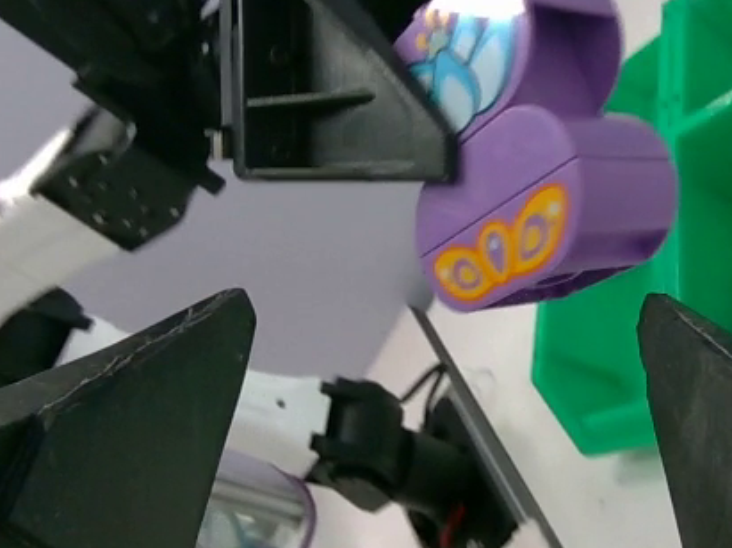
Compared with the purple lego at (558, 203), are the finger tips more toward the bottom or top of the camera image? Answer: The finger tips are nearer the bottom of the camera image than the purple lego at (558, 203).
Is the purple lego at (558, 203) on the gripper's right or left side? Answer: Confirmed: right.
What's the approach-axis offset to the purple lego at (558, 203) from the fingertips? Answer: 1.3 cm in the pointing direction.
